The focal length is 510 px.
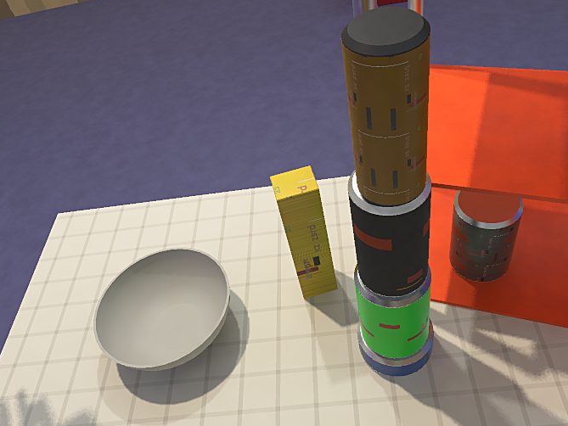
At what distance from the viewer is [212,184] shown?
190.8 cm

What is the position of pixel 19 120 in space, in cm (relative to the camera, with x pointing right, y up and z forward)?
(-123.9, 43.5, 245.5)

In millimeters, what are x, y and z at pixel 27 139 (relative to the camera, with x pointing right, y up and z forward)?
(-1139, 327, 2330)

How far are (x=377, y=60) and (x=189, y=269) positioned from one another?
464 millimetres

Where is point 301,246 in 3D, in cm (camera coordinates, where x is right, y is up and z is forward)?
(2.0, -3.8, 58.4)

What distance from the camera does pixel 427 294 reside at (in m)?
0.479

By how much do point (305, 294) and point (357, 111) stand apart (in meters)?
0.367

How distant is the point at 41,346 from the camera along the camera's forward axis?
686 millimetres

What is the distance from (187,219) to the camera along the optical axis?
796 mm

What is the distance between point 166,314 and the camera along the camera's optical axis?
0.678 meters

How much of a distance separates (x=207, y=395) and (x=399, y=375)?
220mm

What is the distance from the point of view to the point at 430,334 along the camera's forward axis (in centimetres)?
55.7

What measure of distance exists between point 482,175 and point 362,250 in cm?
14.1

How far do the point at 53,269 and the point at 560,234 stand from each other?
71.3 cm

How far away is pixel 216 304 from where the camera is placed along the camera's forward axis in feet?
2.172

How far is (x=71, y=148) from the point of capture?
2221mm

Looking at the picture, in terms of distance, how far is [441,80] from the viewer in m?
0.581

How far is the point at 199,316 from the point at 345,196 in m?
0.276
